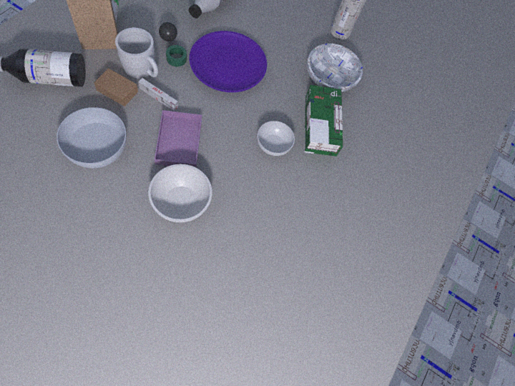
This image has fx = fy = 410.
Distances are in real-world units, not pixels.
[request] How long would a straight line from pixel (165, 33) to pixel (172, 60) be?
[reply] 68 millimetres
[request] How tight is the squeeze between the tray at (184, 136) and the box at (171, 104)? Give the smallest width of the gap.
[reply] 14 millimetres
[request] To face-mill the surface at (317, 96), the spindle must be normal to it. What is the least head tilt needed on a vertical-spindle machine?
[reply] 0 deg
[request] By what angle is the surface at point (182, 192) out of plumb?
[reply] 90 deg
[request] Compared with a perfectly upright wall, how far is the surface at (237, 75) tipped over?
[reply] 90 deg
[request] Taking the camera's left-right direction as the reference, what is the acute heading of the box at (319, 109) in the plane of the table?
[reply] 86 deg
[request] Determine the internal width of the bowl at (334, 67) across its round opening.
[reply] 125 millimetres
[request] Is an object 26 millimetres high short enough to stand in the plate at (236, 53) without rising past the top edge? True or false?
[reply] False
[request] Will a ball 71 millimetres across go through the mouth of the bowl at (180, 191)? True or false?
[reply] True
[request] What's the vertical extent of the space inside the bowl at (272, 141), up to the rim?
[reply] 28 millimetres
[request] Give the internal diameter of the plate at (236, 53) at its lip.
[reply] 173 millimetres
